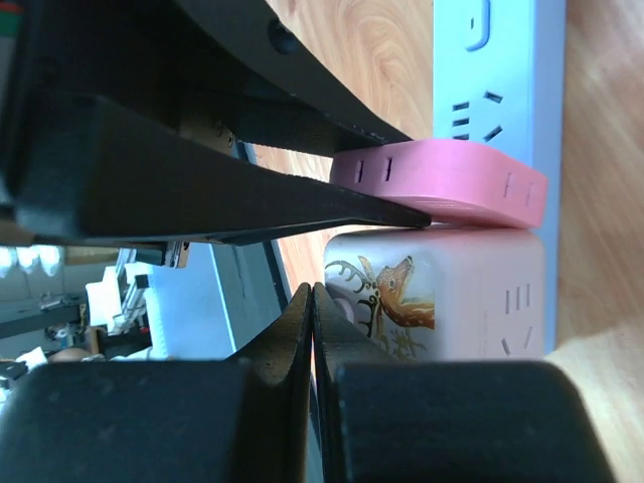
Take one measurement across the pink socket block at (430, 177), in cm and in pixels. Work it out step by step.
Real span ≈ 7.0 cm
Endpoints: (333, 164), (545, 194)
Span in the image = √((545 - 333)² + (194 - 164)²) = 214 px
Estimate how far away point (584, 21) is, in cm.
14.2
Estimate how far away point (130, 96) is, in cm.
8.3
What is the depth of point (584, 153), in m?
0.15
